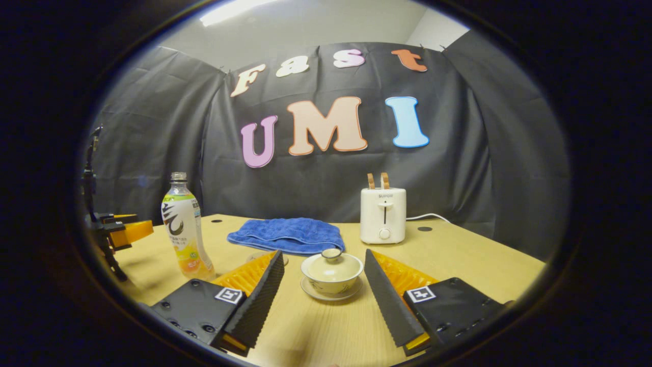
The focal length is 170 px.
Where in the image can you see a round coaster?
[286, 260]

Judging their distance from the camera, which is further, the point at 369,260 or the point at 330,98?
the point at 330,98

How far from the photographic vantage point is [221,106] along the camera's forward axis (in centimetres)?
85.6

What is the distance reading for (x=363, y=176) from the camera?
71.1 centimetres

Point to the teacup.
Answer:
[331,272]

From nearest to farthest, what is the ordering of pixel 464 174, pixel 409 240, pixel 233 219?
pixel 409 240
pixel 464 174
pixel 233 219

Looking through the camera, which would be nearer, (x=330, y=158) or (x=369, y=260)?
(x=369, y=260)

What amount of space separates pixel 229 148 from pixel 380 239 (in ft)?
3.114

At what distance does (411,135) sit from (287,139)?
1.960 feet

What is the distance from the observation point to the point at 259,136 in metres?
0.813

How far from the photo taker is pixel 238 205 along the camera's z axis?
818 millimetres

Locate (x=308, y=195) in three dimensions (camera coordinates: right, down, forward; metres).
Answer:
(-0.087, 0.046, 0.771)

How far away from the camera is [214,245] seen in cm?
36.2

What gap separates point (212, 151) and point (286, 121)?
1.722 feet

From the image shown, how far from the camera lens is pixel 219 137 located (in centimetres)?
83.9

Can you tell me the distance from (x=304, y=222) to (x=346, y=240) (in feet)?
0.472

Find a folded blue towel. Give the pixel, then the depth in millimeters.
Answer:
[288,234], 406 millimeters

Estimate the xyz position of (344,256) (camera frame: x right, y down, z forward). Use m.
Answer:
(0.024, 0.110, 0.209)

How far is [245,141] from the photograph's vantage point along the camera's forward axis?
82.8cm

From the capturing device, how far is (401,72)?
2.074 feet

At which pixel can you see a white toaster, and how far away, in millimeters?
(382, 214), 404 millimeters

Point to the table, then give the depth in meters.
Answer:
(459, 250), 0.281 meters

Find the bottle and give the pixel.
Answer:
[185, 230]
